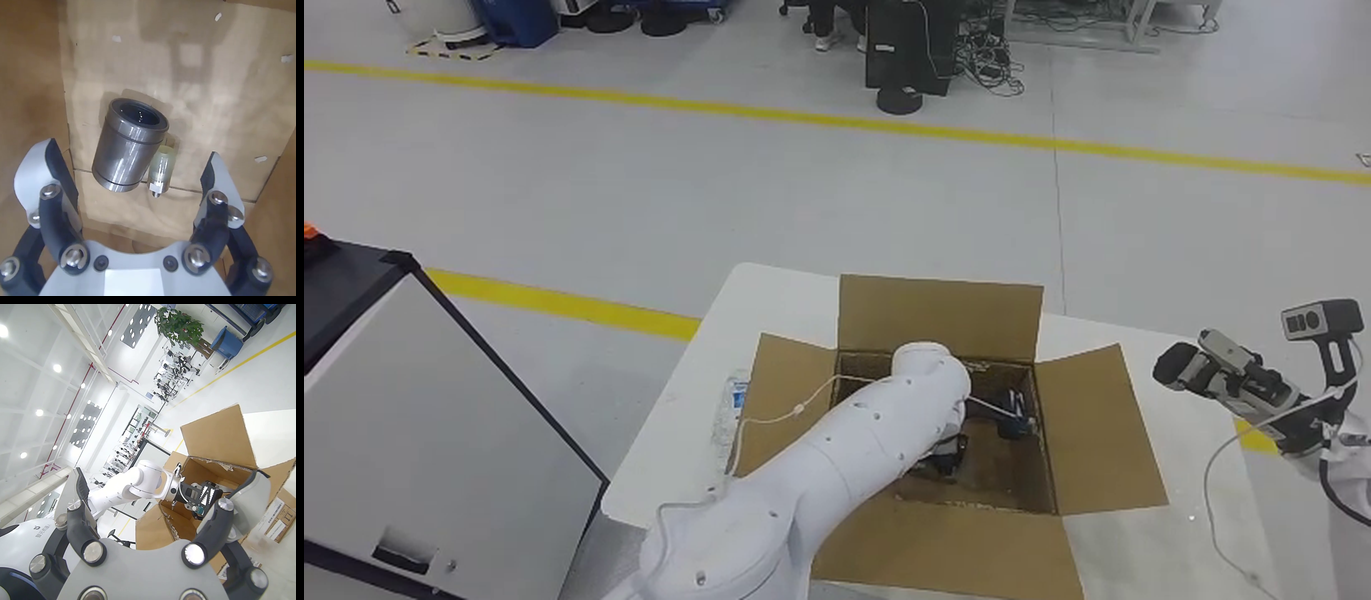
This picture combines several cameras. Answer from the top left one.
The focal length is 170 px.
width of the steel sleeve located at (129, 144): 4.6 centimeters
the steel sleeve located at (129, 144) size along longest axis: 8.2 centimeters
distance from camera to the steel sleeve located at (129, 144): 12.2 centimeters
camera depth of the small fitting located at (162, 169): 16.7 centimeters
